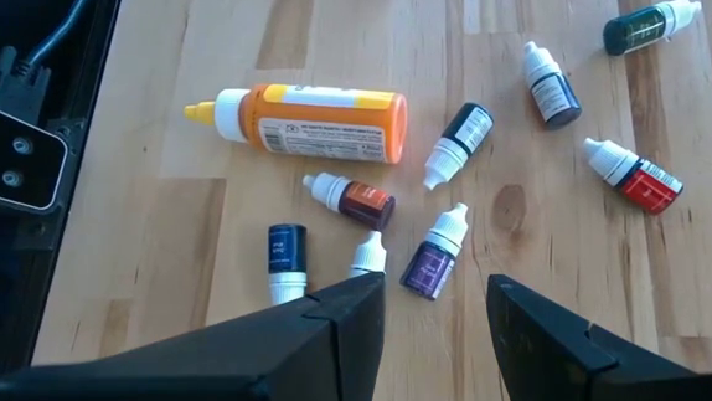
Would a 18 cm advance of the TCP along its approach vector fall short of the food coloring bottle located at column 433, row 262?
No.

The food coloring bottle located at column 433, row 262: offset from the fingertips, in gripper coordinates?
Right by 0.4 cm; down by 2.7 cm; forward by 7.1 cm.

